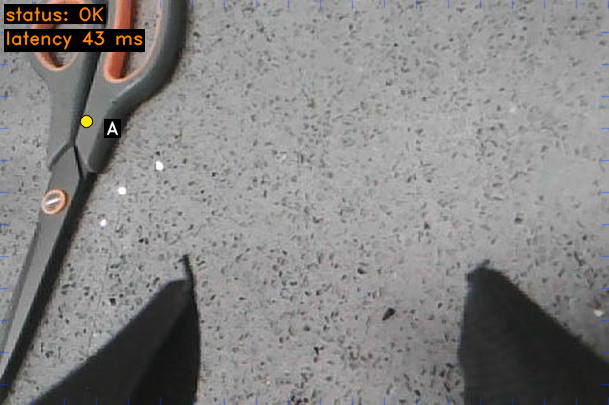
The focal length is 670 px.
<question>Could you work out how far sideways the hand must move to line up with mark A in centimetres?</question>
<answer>left: 10.3</answer>
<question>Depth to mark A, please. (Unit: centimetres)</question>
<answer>28.3</answer>
